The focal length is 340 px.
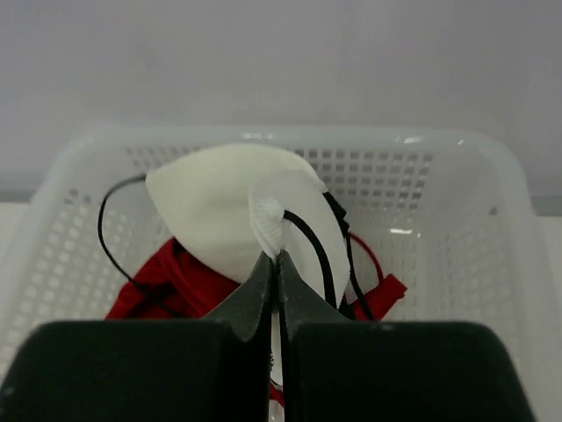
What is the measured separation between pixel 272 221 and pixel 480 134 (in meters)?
0.178

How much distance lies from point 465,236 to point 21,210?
0.466 meters

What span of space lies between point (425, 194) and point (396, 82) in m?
0.105

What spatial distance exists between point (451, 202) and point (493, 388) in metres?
0.259

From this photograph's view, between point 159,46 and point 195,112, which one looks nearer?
point 159,46

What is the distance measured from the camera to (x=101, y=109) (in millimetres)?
258

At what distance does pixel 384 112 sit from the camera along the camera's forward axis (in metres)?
0.234

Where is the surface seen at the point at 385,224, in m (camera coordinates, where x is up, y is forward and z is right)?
(-0.012, 0.314, 0.097)

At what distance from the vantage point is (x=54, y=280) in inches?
10.57

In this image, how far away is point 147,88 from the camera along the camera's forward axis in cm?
23.5

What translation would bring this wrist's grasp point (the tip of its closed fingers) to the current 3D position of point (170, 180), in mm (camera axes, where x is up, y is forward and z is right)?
(40, 62, -65)

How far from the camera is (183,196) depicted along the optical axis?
8.37 inches

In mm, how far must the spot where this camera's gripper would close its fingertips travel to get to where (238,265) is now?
74

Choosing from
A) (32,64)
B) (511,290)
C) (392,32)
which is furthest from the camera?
(32,64)

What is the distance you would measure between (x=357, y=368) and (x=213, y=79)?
223 mm

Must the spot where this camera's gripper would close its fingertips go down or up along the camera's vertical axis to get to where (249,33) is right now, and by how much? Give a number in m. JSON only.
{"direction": "up", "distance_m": 0.121}

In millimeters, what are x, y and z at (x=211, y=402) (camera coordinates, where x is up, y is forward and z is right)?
(-18, 31, -6)

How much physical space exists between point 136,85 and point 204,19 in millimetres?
75

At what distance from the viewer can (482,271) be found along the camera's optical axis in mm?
233

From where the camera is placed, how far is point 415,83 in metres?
0.210

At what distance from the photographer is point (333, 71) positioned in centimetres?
20.9

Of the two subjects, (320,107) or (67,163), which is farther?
(67,163)

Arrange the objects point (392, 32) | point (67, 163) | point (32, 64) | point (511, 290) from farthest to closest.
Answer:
1. point (67, 163)
2. point (32, 64)
3. point (511, 290)
4. point (392, 32)

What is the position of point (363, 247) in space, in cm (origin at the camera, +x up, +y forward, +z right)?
(-3.2, 31.0, 7.6)

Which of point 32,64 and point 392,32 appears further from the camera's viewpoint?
point 32,64

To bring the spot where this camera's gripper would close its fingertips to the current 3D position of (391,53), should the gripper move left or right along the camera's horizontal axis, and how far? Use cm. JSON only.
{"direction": "right", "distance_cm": 6.6}

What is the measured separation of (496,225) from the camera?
0.745 feet
